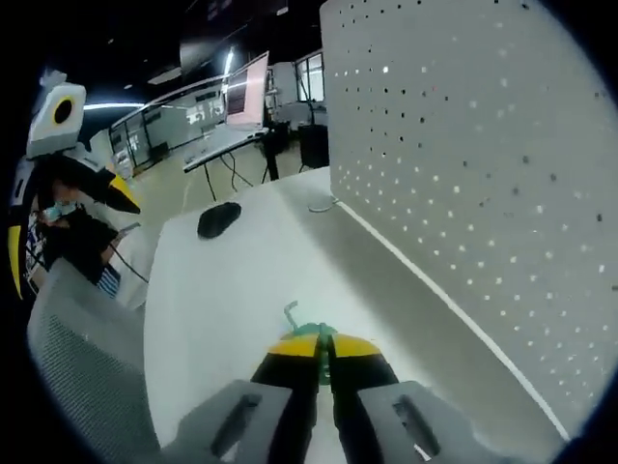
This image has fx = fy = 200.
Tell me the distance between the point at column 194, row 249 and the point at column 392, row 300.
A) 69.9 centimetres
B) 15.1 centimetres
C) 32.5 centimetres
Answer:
C)
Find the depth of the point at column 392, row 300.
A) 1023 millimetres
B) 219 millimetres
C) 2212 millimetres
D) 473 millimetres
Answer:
B)
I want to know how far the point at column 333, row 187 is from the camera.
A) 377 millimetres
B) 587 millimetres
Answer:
A)
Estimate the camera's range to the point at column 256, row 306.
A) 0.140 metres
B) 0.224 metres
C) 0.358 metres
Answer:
B)
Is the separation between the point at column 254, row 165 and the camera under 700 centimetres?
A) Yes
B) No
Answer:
A)
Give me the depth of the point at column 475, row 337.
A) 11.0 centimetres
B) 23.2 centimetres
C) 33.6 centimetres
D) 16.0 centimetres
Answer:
D)
